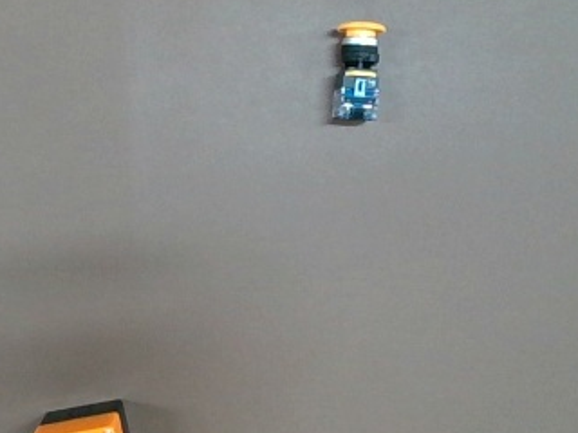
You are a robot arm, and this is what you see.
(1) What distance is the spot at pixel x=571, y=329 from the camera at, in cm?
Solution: 64.2 cm
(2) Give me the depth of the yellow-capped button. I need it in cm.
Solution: 56.3 cm
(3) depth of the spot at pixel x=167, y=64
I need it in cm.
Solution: 57.9 cm
